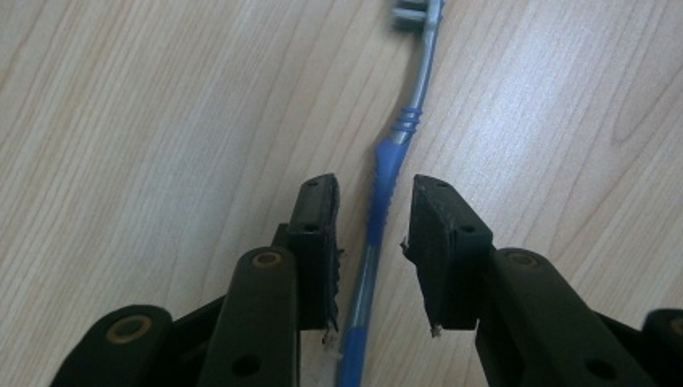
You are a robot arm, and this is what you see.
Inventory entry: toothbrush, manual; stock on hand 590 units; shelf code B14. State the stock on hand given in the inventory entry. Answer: 590 units
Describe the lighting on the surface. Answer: Soft, with a pale glare at upper right.
The blue toothbrush at (385,183) — depth, in inches? Answer in JSON. Answer: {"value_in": 4.9}
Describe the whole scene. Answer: A blue toothbrush lies on a light wood-grain surface, with its bristled head toward the top of the photo. Two black gripper fingers reach in from the bottom, one on each side of the handle.
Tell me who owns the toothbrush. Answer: The photo can't show that.
whats closer to the camera point (467,15) or point (443,321)
Answer in JSON. Answer: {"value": "point (443,321)"}
In this picture, how far from the camera is point (588,176), in inches? Answer in JSON. Answer: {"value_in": 5.1}
